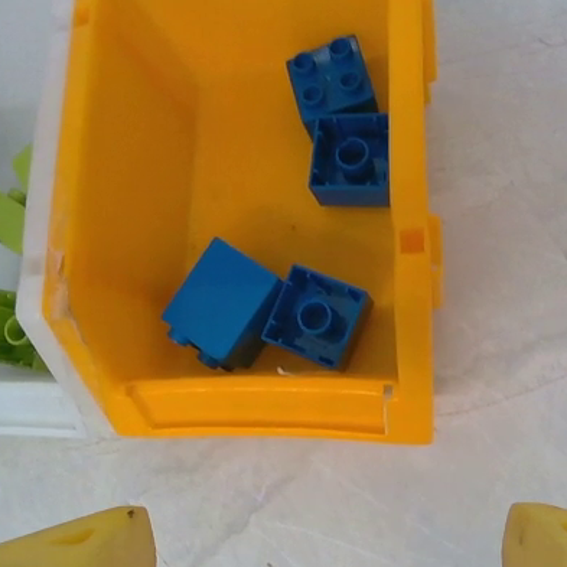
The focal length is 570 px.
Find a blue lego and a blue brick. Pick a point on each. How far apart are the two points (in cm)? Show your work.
Blue lego: at (217, 313), depth ≈ 21.2 cm
Blue brick: at (319, 312), depth ≈ 21.5 cm
Gap in the image plane ≈ 3.8 cm
Depth gap = 21.5 - 21.2 = 0.3 cm
Straight-line distance = sqrt(gap in the image plane^2 + depth gap^2) = sqrt(3.8^2 + 0.3^2) = 3.8 cm
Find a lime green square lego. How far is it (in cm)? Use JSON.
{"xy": [2, 215], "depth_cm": 24.6}
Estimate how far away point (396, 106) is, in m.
0.16
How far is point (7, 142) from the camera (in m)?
0.29
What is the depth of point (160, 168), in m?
0.23
